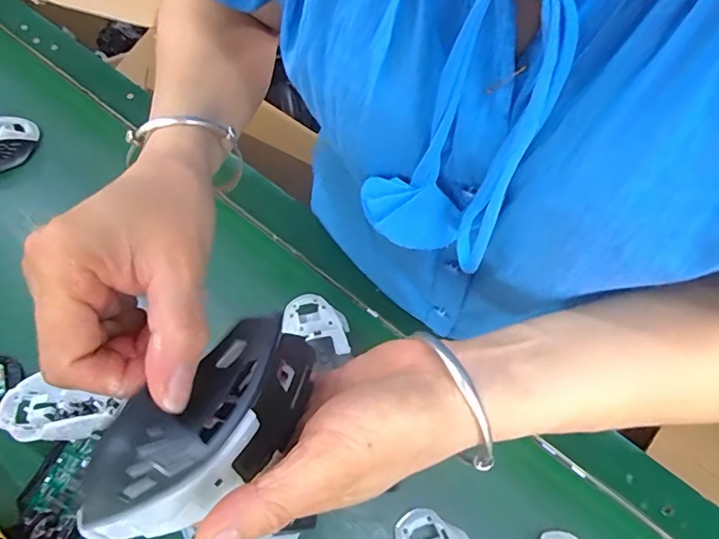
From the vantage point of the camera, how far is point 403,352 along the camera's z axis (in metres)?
0.22

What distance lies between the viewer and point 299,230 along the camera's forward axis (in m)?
0.54

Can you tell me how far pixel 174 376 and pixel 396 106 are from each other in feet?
0.46

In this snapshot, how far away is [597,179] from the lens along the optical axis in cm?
17.9

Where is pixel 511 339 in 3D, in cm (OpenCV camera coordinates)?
(6.9, 3.2, 22.9)

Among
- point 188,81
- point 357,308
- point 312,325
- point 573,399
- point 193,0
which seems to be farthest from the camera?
point 357,308

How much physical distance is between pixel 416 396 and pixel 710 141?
0.12m

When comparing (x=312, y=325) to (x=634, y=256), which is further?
(x=312, y=325)

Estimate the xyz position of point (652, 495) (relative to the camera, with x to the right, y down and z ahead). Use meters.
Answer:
(0.251, 0.195, 0.442)

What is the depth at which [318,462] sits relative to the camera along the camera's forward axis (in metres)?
0.17

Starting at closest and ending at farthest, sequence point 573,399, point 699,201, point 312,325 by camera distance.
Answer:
point 699,201 → point 573,399 → point 312,325

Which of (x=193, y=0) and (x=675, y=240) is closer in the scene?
(x=675, y=240)

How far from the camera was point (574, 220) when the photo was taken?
19.6 centimetres

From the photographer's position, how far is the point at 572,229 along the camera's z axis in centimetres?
19.9

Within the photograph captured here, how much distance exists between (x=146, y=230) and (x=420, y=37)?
127 mm

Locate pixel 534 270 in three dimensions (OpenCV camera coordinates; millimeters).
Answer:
(83, 0, 241)

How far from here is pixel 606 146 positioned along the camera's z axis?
17.2 centimetres

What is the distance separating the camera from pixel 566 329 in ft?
0.77

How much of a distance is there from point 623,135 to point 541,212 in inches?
1.79

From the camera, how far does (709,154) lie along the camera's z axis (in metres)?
0.16

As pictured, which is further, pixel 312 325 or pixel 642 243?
pixel 312 325

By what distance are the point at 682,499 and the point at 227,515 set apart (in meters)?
0.44

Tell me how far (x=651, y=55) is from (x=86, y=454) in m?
0.49
